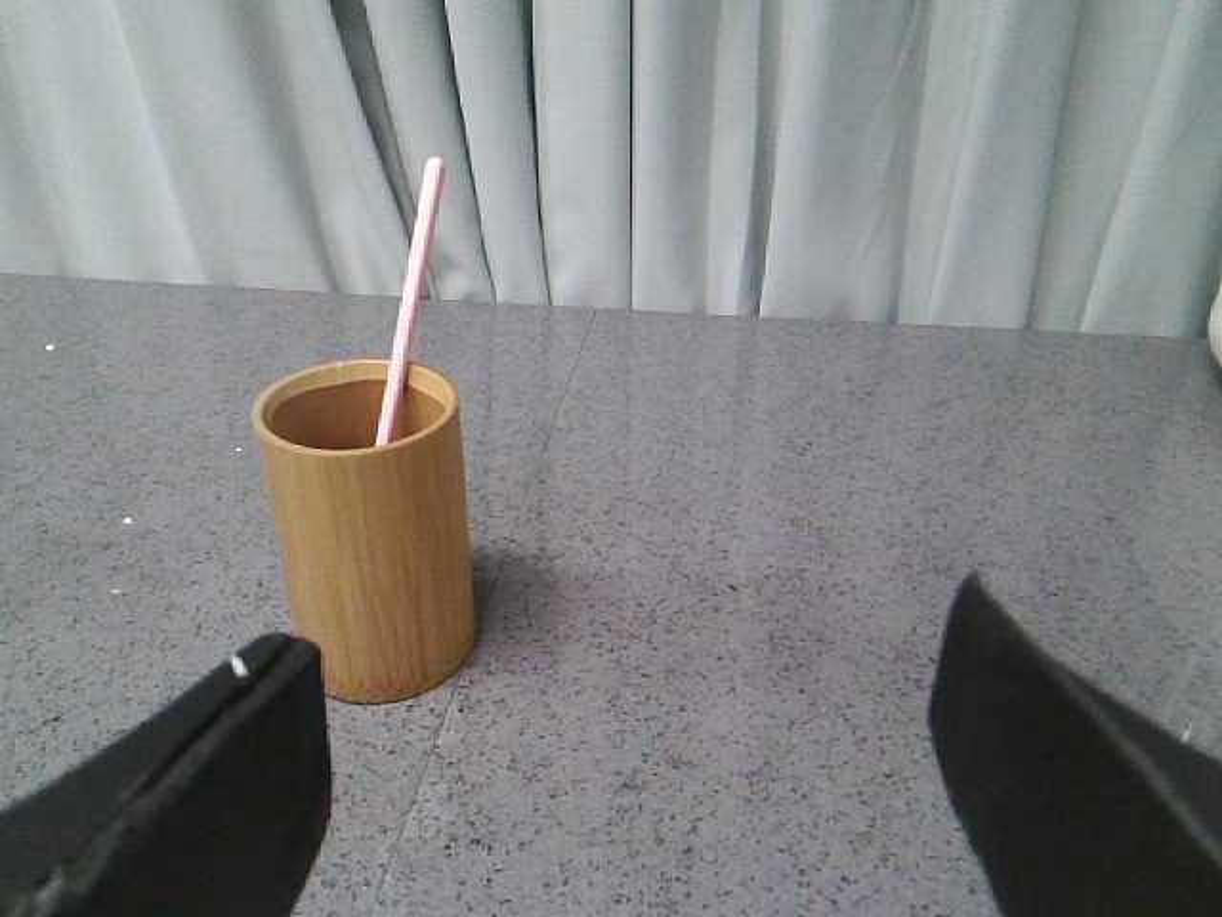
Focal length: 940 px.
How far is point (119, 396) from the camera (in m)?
0.666
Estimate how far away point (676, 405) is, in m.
0.658
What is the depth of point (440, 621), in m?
0.410
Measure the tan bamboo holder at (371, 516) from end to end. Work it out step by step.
Actual size ≈ 15.0 cm
Endpoints: (346, 362), (412, 696)
Size in the image = √((412 − 346)² + (696 − 362)²) = 340 px
